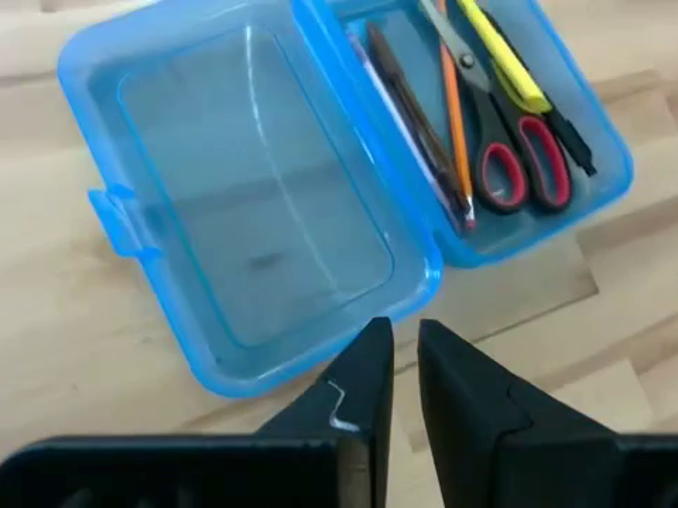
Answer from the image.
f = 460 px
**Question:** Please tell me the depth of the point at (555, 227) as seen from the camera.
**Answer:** 0.30 m.

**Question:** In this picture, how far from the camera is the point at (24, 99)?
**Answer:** 0.28 m.

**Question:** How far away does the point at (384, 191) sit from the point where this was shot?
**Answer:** 0.30 m.

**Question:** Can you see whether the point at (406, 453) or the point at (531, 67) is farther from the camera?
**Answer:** The point at (531, 67).

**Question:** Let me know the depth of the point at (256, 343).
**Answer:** 0.27 m.

